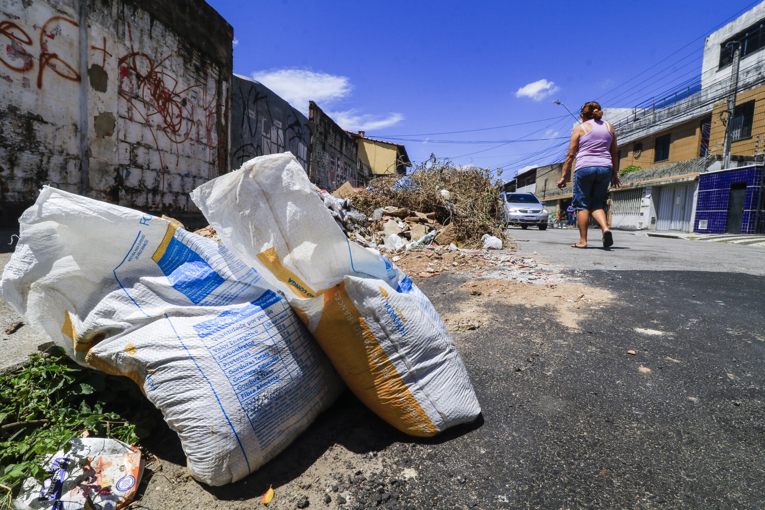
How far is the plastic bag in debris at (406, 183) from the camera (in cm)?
585.5
